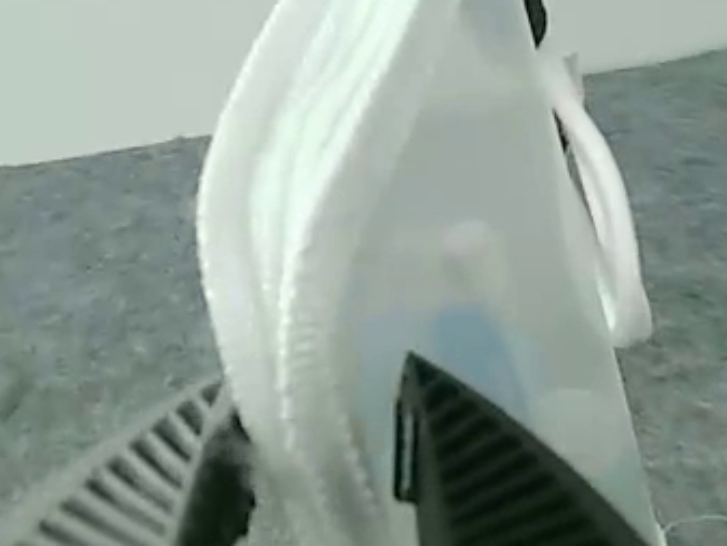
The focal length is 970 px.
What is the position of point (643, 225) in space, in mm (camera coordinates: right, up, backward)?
(104, 18, -364)

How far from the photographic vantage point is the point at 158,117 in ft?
1.49

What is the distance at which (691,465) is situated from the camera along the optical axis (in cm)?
29.3

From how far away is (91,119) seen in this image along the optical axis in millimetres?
450

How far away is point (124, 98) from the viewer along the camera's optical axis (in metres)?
0.45

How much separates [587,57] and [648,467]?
24.6 cm

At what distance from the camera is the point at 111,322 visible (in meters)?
0.35

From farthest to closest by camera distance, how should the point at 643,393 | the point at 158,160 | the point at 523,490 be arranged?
the point at 158,160
the point at 643,393
the point at 523,490

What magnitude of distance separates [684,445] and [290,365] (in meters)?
0.21

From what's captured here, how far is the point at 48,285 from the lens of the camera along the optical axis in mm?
371

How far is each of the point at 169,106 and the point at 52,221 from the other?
8.7cm

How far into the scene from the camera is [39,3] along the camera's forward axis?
413 millimetres

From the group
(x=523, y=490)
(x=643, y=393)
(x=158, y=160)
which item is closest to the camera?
(x=523, y=490)

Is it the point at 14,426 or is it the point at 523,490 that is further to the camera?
the point at 14,426

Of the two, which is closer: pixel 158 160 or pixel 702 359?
pixel 702 359

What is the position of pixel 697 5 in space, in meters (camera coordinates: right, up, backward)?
(0.161, 0.129, -0.466)

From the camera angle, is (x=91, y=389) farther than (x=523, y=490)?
Yes

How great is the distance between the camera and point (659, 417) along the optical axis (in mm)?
305

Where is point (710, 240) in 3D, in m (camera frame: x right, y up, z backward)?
(0.126, 0.012, -0.356)

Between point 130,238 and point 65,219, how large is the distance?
0.03m

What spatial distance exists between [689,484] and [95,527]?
0.758 ft

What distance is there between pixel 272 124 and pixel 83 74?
0.33 meters

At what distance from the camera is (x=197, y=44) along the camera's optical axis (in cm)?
43.6
